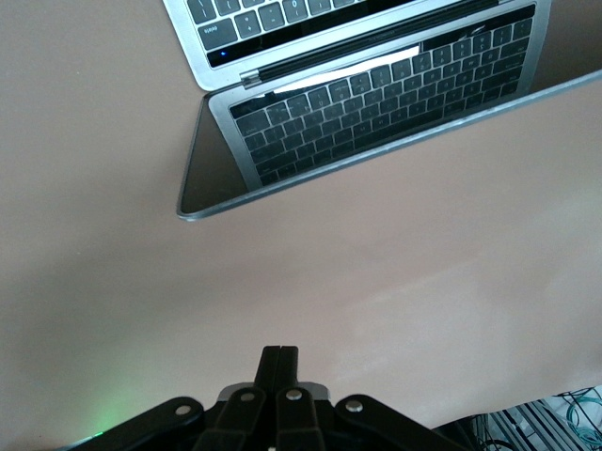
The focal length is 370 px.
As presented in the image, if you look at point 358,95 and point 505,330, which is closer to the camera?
point 358,95

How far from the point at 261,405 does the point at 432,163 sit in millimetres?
303

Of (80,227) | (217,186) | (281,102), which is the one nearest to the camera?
(217,186)

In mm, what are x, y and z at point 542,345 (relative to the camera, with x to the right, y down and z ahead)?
(338, 164, 512)

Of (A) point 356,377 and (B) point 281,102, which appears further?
(A) point 356,377

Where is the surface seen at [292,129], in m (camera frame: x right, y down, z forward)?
(-0.010, -0.086, 0.311)

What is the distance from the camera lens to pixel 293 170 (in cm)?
12.9

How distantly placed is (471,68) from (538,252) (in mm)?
248

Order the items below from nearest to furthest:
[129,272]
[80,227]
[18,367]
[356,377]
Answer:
[80,227] → [129,272] → [18,367] → [356,377]

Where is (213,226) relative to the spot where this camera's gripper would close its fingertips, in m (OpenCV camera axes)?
(-0.076, -0.065, 0.183)

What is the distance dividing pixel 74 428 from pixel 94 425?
0.023m

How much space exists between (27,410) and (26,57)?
0.376m

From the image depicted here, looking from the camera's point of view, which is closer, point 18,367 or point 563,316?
point 18,367

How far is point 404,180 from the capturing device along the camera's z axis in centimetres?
35.9

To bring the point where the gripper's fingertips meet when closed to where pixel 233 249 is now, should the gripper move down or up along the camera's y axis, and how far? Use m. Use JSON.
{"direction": "up", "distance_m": 0.043}

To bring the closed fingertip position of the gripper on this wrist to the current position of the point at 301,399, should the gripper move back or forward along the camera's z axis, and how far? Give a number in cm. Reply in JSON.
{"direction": "back", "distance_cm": 4.9}

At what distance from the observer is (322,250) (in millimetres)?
379

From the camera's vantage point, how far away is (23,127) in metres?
0.282

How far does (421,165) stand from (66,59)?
310mm

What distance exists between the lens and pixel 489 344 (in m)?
0.491

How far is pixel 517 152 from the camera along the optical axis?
0.366 metres

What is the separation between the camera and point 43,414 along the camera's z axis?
1.363ft

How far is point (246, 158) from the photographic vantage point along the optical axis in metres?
0.187

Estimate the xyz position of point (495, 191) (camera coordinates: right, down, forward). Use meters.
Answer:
(0.202, -0.041, 0.383)

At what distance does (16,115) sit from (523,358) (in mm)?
648

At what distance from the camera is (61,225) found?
12.66 inches

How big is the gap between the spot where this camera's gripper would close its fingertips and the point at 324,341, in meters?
0.284
